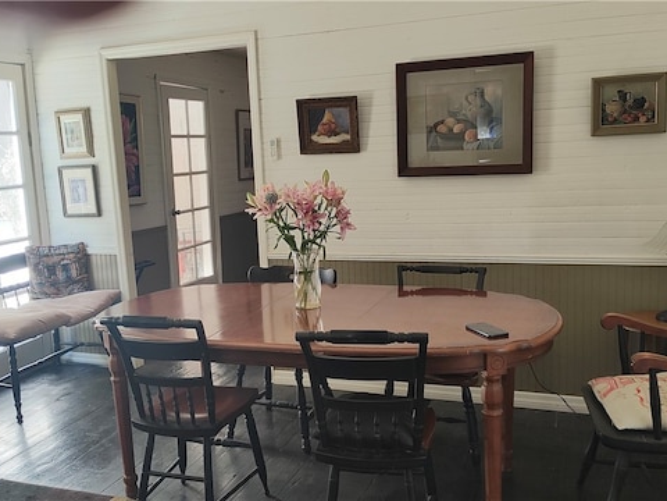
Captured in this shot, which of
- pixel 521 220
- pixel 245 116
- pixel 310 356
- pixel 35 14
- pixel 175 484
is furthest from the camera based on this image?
pixel 245 116

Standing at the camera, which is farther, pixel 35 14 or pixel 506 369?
pixel 35 14

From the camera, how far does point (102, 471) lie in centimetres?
305

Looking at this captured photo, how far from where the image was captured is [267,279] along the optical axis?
3.51m

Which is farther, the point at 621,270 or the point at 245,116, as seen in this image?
the point at 245,116

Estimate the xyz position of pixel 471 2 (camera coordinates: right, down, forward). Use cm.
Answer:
(73, -131, 347)

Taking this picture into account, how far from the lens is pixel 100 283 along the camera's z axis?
15.1ft

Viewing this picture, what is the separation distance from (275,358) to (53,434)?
179 centimetres

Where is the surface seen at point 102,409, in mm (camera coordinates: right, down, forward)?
(-1355, 931, 3792)

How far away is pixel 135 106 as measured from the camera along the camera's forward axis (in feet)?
15.8

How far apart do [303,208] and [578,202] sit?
5.52 ft

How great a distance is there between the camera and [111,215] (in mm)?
4469

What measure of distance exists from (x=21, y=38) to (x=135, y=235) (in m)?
1.55

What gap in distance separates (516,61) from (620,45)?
1.62 ft

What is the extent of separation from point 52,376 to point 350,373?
305 cm

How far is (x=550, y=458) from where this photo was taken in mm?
3053

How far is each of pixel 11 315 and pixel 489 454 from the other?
9.50 feet

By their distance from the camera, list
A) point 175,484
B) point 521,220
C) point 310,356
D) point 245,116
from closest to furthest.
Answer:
1. point 310,356
2. point 175,484
3. point 521,220
4. point 245,116

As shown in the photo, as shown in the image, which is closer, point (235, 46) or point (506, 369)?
point (506, 369)

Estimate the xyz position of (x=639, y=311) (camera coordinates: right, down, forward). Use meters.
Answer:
(1.57, 0.31, 3.40)

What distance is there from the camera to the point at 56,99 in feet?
14.5

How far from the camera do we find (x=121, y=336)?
2.47m

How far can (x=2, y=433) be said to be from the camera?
3506mm
